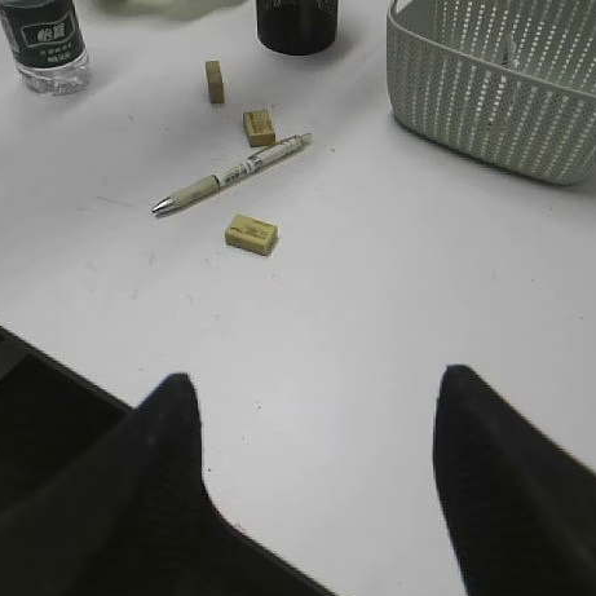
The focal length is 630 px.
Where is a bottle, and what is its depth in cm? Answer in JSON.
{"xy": [42, 29], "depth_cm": 49.8}
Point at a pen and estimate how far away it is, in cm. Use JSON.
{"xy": [211, 184], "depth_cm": 47.4}
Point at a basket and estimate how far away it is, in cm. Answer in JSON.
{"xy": [529, 87], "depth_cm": 43.9}
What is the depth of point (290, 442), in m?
0.357
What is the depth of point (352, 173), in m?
0.501
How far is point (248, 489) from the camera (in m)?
0.341
